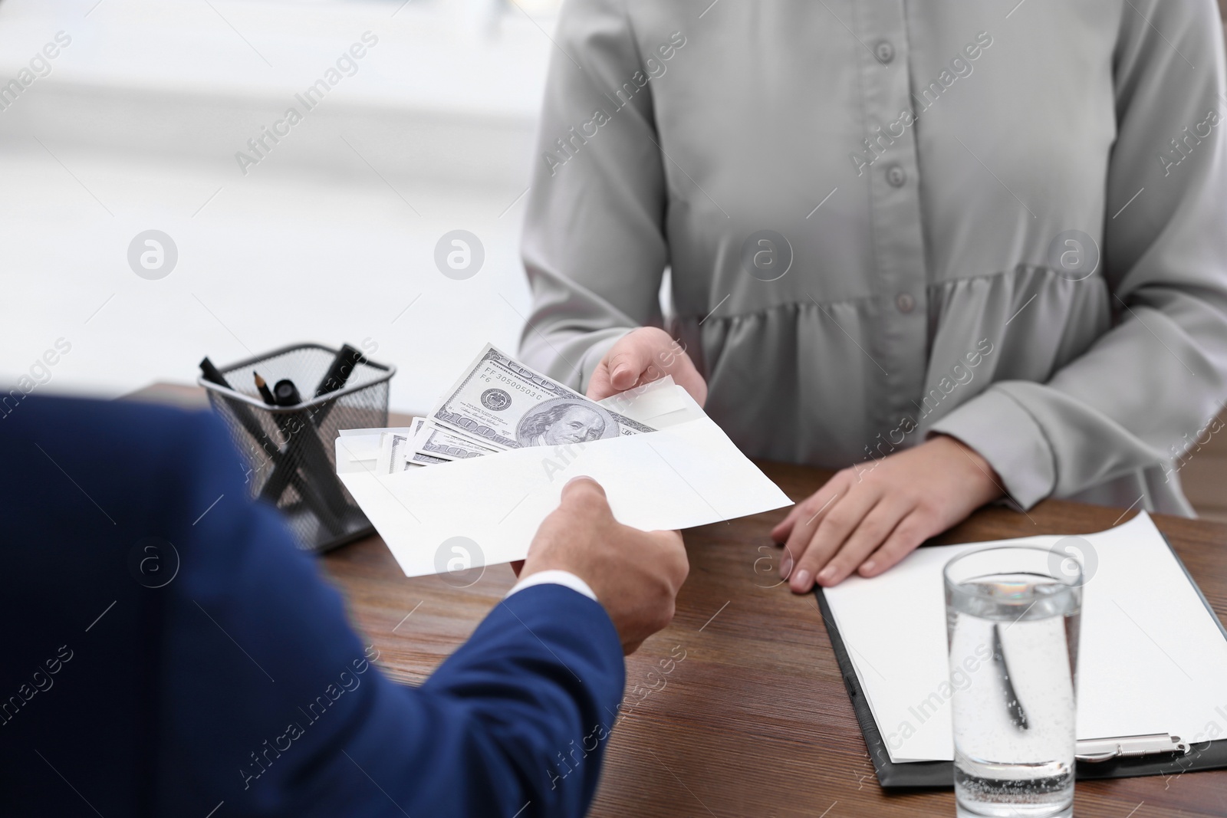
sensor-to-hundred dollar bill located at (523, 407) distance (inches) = 29.5
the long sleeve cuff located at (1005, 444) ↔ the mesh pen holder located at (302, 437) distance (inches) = 16.3
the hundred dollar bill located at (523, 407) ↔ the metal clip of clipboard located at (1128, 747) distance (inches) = 13.4
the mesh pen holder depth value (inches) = 31.0
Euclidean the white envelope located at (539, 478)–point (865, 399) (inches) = 14.1
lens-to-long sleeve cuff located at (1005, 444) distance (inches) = 33.2
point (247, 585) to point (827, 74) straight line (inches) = 22.8
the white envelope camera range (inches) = 27.1
